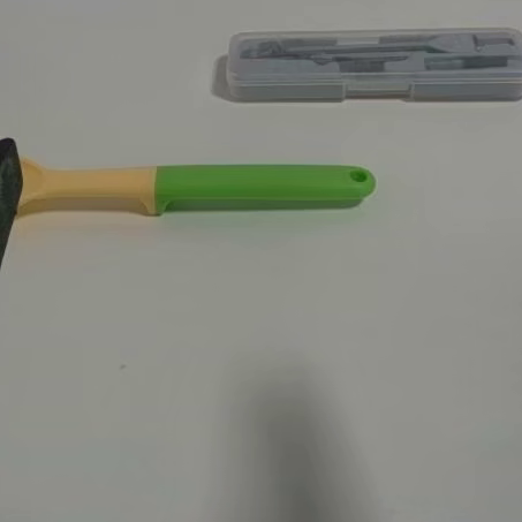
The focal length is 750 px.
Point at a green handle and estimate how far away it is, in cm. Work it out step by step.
Pixel: (197, 186)
Edge pixels: (155, 189), (374, 182)
Apparent size = √((374 − 155)² + (189 − 182)²) = 219 px
Physical size ≈ 7.6 cm
Distance from the camera = focal length × physical size ÷ apparent size = 750 × 7.6 ÷ 219 = 26.0 cm
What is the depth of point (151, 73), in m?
0.344
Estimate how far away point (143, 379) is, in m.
0.220
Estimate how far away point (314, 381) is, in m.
0.216
